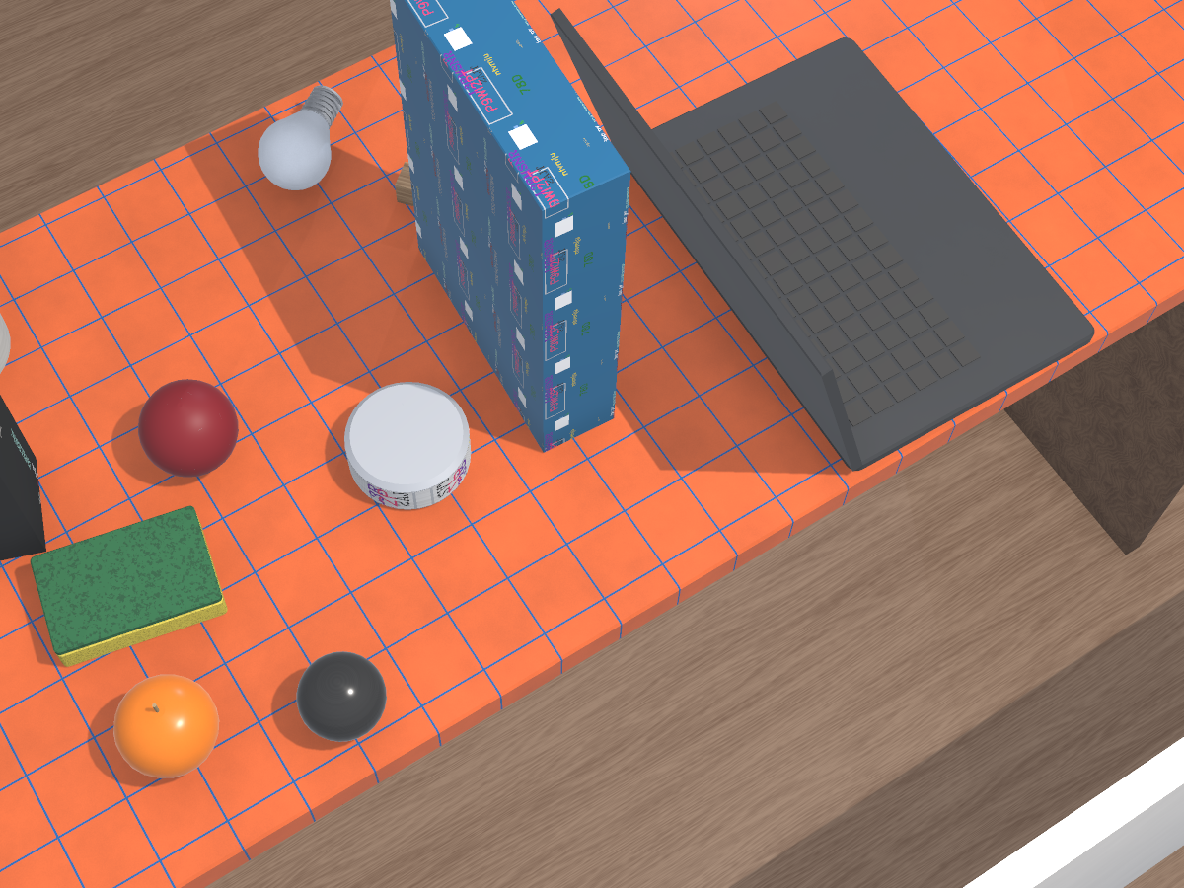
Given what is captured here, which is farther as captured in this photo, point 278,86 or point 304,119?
point 278,86

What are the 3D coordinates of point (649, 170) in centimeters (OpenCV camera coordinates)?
(3.9, -18.7, 123.0)

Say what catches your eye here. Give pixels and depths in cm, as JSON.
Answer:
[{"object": "can", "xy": [407, 445], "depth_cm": 122.1}]

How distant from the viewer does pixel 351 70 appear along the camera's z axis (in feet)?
4.623

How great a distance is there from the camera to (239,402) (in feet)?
4.178

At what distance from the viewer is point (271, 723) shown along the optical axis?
3.827ft

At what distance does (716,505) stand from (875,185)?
0.952 ft

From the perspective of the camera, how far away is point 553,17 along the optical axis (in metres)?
1.189

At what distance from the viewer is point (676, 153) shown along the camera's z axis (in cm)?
136.5

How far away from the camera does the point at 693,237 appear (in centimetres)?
124.6

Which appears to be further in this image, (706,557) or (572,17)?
(572,17)

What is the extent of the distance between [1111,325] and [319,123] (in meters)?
0.601

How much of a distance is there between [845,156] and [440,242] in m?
0.326

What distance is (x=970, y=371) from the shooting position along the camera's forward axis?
1.283 metres

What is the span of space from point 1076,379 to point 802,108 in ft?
2.228

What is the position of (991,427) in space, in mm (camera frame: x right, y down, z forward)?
(464, -19, 2097)

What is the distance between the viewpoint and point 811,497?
1.249 meters

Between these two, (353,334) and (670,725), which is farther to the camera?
(670,725)
